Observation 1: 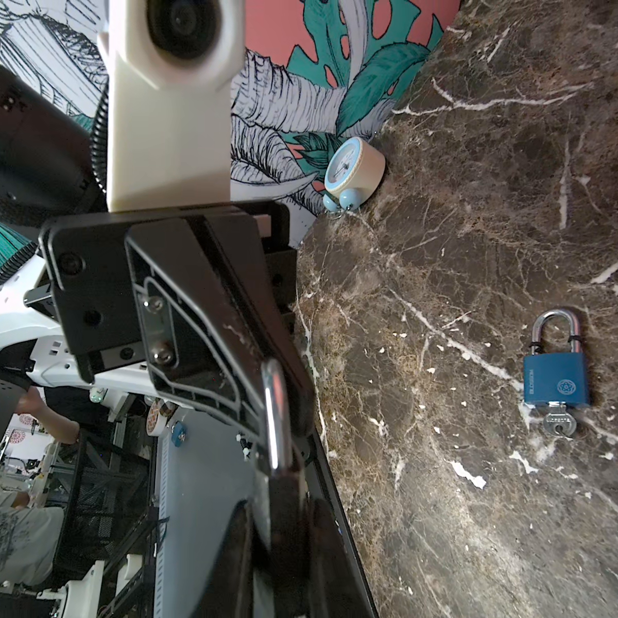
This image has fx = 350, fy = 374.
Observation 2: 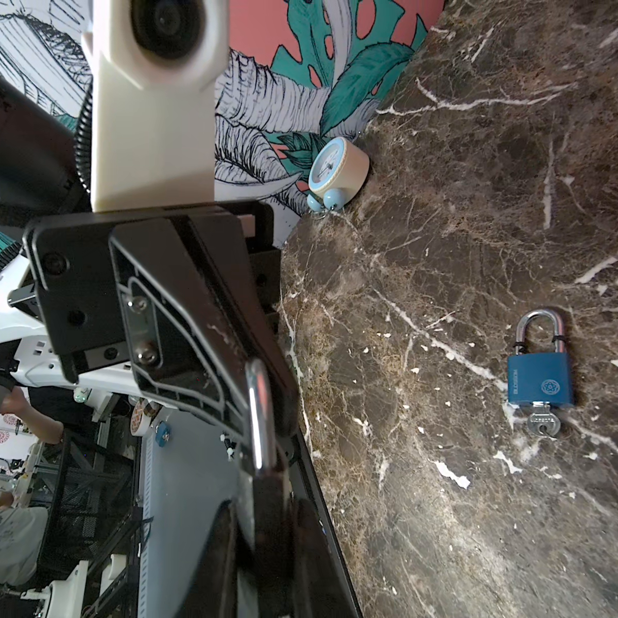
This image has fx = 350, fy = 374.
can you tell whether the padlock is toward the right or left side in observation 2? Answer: Right.
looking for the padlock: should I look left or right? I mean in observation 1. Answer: Right.
